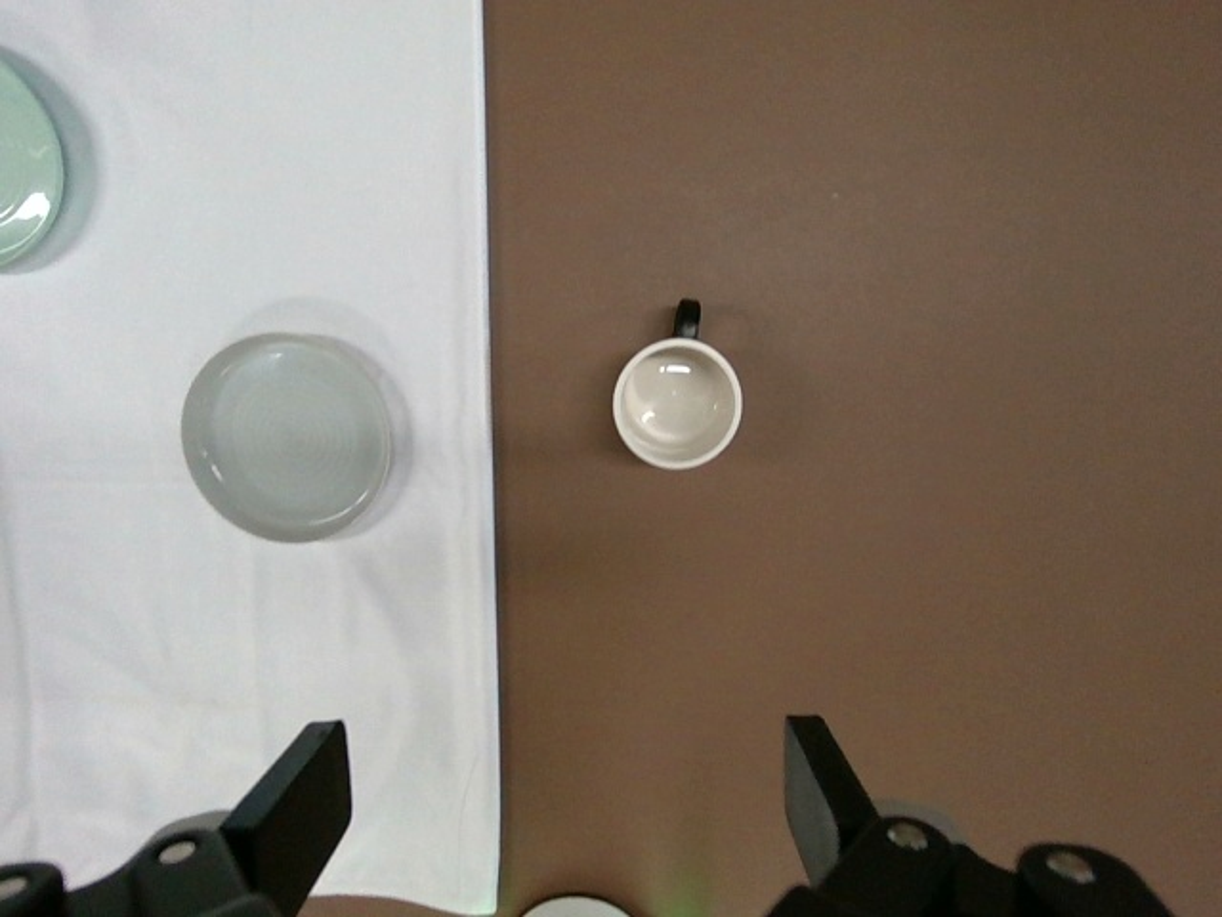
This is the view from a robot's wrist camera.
Question: how wide the plate located at column 287, row 419 is (cm)?
Answer: 18.2

Question: Could you estimate how far the plate located at column 287, row 419 is from the camera (cm)?
Answer: 64.3

Question: Please work out how wide the mug located at column 676, row 402 is. Answer in cm.
Answer: 10.4

